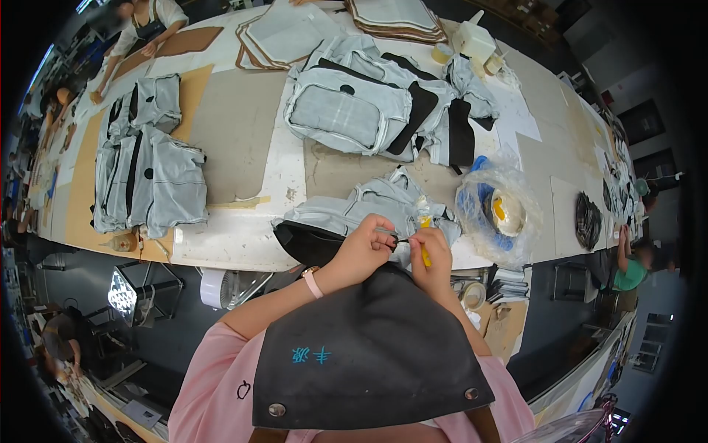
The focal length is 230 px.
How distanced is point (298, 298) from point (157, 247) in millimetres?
601

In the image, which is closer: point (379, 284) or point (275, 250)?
point (379, 284)

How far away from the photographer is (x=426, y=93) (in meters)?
0.545

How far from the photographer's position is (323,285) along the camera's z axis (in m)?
0.292

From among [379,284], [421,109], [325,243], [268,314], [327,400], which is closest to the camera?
[327,400]

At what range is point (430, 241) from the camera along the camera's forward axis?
32.6cm

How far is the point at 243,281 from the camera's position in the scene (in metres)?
0.865

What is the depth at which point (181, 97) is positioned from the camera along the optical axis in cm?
63.0

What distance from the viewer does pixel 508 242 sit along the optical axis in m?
0.622

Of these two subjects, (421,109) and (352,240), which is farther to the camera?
(421,109)

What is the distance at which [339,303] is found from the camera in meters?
0.259

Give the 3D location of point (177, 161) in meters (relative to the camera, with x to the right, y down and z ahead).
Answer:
(-0.450, -0.173, 0.458)

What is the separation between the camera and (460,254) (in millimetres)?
638

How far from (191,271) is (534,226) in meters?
1.827

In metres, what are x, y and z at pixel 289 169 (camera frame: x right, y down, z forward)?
(-0.168, -0.165, 0.623)

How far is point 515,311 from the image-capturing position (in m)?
0.654

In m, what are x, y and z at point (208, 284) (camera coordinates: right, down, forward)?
(-0.453, 0.188, 0.622)

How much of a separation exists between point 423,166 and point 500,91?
25.37 inches

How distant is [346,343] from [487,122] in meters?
0.885

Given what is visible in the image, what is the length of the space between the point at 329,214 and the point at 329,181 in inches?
8.09

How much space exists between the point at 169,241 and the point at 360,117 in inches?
26.68

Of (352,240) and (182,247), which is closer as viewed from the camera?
(352,240)

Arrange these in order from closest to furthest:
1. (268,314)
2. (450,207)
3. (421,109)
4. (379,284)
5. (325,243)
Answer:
(268,314) → (379,284) → (325,243) → (421,109) → (450,207)
